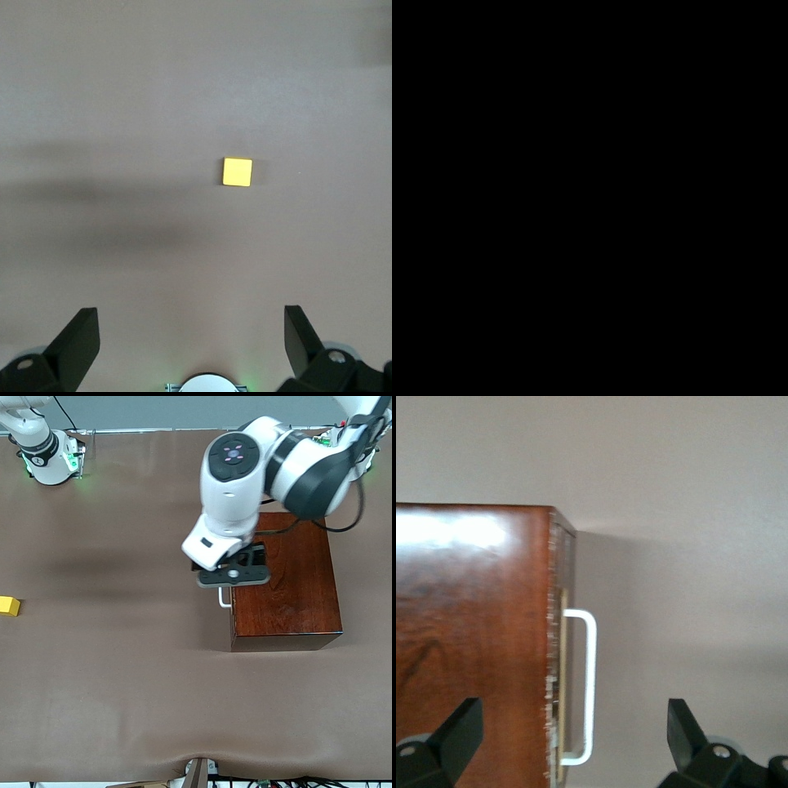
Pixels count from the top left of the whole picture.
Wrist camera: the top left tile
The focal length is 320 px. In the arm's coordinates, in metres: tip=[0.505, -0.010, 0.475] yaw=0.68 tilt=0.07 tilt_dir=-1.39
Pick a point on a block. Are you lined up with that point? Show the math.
Block: at (237, 173)
Going straight down, the gripper lands at: (212, 184)
Gap right in the image ≈ 0.045 m
Gap up in the image ≈ 0.028 m
Image right, in the arm's axes = (cos(yaw), sin(yaw)) = (cos(0.68), sin(0.68)) = (0.778, 0.629)
Image up, in the arm's axes = (-sin(yaw), cos(yaw)) = (-0.629, 0.778)
Move = gap right × image right + gap up × image up = 0.045 × (0.778, 0.629) + 0.028 × (-0.629, 0.778) = (0.017, 0.050) m
Target = tip + move = (0.505, -0.010) + (0.017, 0.050) = (0.522, 0.040) m
Length of the move = √(0.017² + 0.050²) = 0.053 m
Lined up (within 0.02 m)? 0.053 ≥ 0.02, so no
